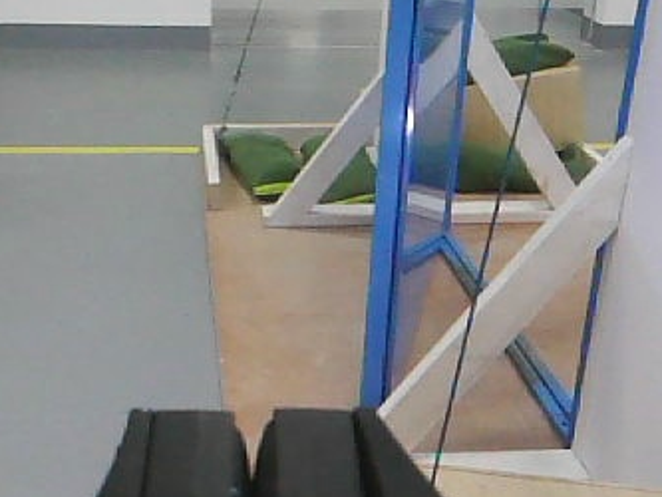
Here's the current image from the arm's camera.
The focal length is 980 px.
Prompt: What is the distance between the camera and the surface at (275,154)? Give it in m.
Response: Approximately 2.979 m.

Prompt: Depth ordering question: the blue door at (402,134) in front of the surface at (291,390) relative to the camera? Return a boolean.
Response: True

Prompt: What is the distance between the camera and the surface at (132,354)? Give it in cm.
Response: It's about 207.0 cm away.

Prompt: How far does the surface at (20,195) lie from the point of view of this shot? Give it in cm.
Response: Close to 287.8 cm.

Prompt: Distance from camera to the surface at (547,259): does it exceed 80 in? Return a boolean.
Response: False

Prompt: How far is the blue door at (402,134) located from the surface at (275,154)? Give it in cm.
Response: 142.8 cm or so.

